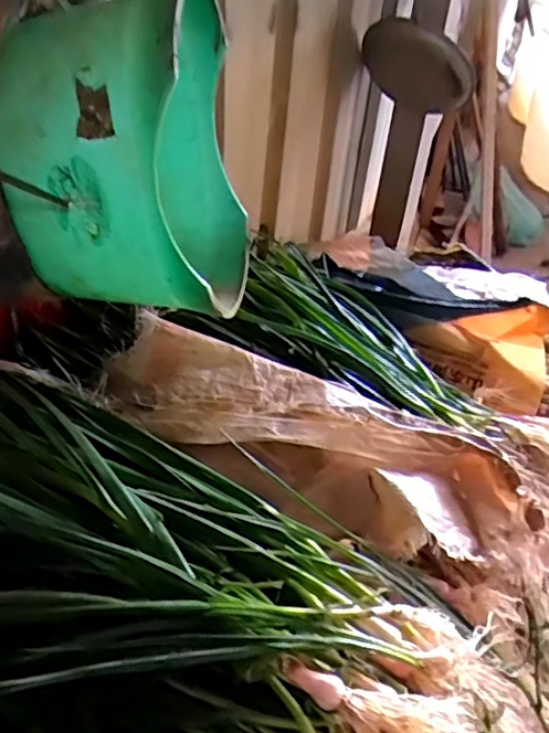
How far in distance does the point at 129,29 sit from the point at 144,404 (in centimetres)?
35.2

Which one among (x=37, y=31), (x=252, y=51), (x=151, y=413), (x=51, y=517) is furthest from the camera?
(x=252, y=51)

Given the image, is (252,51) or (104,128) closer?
(104,128)

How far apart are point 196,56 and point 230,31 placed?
402mm

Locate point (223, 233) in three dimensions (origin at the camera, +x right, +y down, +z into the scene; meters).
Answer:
(-0.061, -0.159, 0.774)

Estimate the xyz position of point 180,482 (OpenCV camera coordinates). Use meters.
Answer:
(-0.083, 0.103, 0.571)

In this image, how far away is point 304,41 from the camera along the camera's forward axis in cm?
116.2

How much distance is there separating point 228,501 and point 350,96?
1.10 metres

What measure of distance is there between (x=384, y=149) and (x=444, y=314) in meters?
0.72

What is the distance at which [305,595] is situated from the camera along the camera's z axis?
1.649 feet

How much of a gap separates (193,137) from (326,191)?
0.74 m

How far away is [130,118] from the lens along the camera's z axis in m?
0.53

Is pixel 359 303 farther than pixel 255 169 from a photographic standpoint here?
No

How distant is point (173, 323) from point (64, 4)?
0.33m

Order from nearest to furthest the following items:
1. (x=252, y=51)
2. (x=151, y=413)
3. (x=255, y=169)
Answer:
(x=151, y=413)
(x=252, y=51)
(x=255, y=169)

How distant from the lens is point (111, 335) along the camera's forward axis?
0.77m

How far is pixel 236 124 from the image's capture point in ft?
3.61

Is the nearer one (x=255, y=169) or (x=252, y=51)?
(x=252, y=51)

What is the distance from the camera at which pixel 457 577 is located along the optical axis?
636 millimetres

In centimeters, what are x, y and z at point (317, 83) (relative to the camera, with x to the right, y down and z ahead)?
(8.4, -55.4, 127.1)

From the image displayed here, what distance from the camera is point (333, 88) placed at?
1334mm

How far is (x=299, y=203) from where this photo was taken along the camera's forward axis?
4.451 feet

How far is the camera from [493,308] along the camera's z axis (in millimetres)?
966
